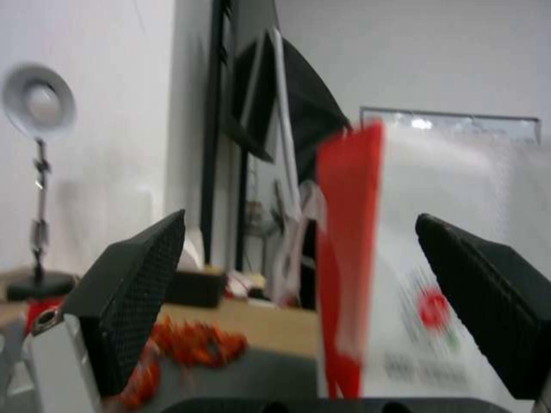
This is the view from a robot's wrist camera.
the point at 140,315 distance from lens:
9 centimetres.
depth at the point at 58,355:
6 centimetres.
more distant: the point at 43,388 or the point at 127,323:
The point at 127,323.
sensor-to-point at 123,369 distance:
8 centimetres.
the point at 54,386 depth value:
6 centimetres.
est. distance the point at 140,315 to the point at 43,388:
3 centimetres.
